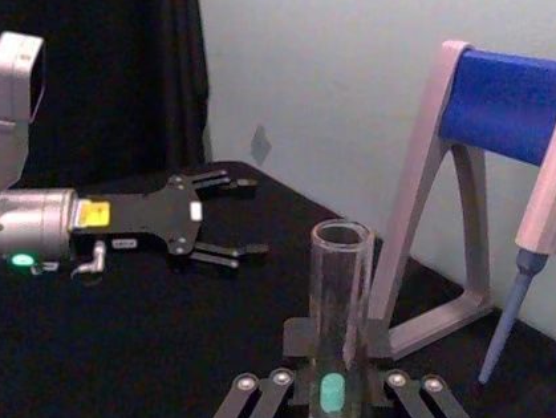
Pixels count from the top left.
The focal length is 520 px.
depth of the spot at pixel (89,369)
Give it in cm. 46.5 cm
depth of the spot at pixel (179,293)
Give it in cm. 56.9 cm
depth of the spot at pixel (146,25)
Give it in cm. 97.5 cm
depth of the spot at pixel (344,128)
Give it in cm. 69.7 cm
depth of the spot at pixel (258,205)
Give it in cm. 78.3 cm
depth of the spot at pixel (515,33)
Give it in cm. 44.9 cm
